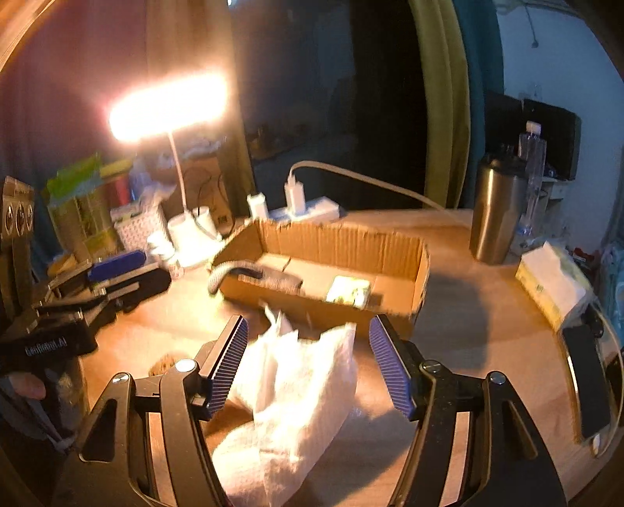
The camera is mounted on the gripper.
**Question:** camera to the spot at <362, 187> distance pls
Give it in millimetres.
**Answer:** The distance between the lens and the spot at <362, 187> is 852mm.

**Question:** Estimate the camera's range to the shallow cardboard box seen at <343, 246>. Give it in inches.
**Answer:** The distance between the lens and the shallow cardboard box seen at <343, 246> is 13.0in.

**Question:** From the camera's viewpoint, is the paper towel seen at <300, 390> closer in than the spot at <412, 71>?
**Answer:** Yes.

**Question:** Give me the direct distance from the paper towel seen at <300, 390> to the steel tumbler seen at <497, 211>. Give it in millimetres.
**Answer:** The Euclidean distance from the paper towel seen at <300, 390> to the steel tumbler seen at <497, 211> measures 334mm.

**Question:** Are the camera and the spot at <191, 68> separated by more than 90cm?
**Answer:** No.

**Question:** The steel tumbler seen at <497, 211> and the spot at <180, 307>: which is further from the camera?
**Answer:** Between the steel tumbler seen at <497, 211> and the spot at <180, 307>, the greater distance from the camera belongs to the spot at <180, 307>.

